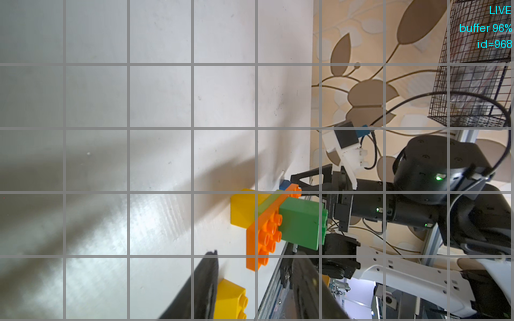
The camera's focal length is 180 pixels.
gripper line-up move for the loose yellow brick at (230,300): 25 millimeters to the left; 104 millimeters down
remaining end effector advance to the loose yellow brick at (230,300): 35 millimeters
